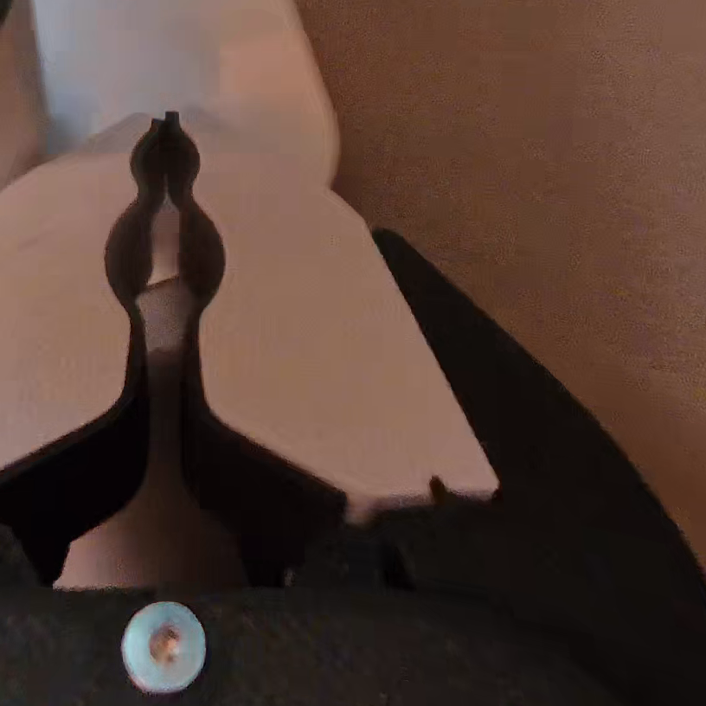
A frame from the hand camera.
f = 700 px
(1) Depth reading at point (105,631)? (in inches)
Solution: That's 2.1 inches.
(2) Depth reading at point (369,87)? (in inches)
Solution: That's 5.5 inches.
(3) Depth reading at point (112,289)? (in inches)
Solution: That's 3.3 inches.
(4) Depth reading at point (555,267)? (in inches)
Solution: That's 5.7 inches.
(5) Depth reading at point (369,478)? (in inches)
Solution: That's 2.9 inches.
